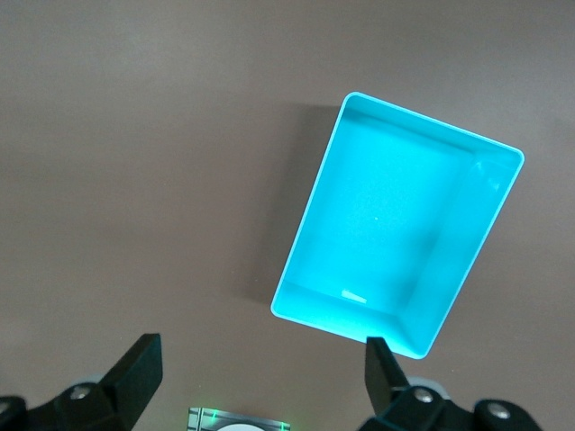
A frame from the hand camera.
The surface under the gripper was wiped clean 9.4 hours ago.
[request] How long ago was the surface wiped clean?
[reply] It was wiped clean 9.4 hours ago.
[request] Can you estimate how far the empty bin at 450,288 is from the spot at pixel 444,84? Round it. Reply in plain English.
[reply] Roughly 12 in in a straight line.
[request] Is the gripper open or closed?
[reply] The gripper is open.
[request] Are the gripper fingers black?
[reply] Yes, they are.
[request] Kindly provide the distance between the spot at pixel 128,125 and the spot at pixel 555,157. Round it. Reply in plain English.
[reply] It's about 26 in.
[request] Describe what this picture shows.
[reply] An empty bright blue plastic bin sits on a plain grey-brown surface, with two black gripper fingers and part of another object at the bottom edge.
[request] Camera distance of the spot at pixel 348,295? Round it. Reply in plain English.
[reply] About 23 in.
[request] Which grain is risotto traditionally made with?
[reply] Short-grain rice, such as arborio.
